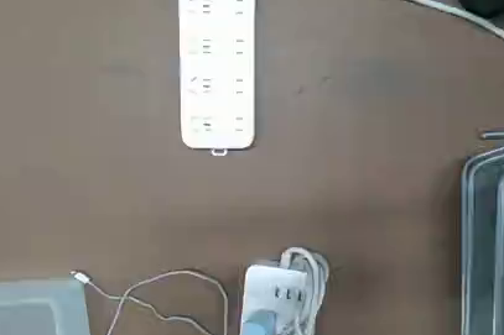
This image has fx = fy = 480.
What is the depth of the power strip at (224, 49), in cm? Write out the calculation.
Physical size ≈ 7.9 cm
Endpoints: (180, 49), (253, 49)
Size in the image = 253 - 180 = 73 px
Depth = focal length * physical size / size in the image = 480 * 7.9 / 73 = 51.9 cm
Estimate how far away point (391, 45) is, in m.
0.541
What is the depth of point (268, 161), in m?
0.564
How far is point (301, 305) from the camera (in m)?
0.552
